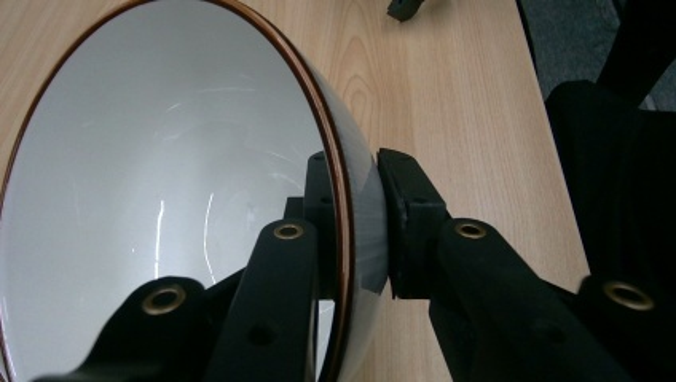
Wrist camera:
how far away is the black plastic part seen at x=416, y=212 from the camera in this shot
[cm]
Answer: Looks like 9.4 centimeters.
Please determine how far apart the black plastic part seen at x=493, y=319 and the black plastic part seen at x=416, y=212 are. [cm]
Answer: Around 3.7 centimeters.
